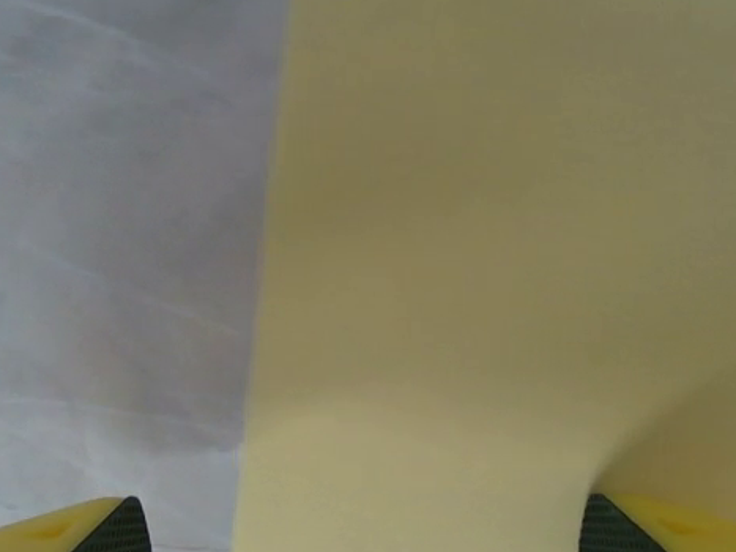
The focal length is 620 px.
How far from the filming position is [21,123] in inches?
3.26

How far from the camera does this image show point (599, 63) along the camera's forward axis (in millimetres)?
68

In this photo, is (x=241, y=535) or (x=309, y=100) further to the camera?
(x=241, y=535)

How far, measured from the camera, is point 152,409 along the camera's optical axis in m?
0.10

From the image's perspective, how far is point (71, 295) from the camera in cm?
9.3

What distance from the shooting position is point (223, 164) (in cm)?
8.0

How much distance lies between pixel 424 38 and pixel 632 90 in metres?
0.02

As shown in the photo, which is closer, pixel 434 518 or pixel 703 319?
pixel 703 319

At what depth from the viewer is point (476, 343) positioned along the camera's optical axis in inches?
3.30

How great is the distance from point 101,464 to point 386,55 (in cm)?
8.3

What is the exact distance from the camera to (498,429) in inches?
3.49

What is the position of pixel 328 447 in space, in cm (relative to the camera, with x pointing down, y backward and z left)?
(2.7, -9.5, 0.6)

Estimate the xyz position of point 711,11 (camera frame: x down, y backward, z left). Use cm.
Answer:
(-2.7, -6.4, -3.5)

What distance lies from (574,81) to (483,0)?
13mm

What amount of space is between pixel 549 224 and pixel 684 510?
4.2 centimetres

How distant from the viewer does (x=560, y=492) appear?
0.09m

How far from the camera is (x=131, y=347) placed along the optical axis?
9.5 centimetres

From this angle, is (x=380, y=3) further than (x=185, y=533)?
No

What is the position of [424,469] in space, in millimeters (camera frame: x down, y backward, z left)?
(30, -94, -9)

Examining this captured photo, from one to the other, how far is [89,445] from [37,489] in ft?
0.06
